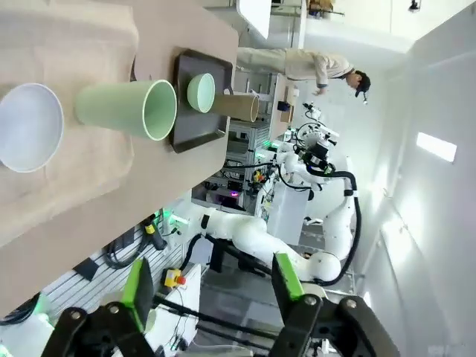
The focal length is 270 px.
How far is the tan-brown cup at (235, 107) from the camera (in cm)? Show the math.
Physical size ~ 7.8 cm
Endpoints: (233, 117), (239, 94)
Apparent size = sqrt((239 - 233)**2 + (117 - 94)**2) = 24 px
Distance = focal length * physical size / apparent size = 270 * 7.8 / 24 = 87.8 cm
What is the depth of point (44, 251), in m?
0.382
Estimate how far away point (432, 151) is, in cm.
245.5
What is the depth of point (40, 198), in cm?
34.6
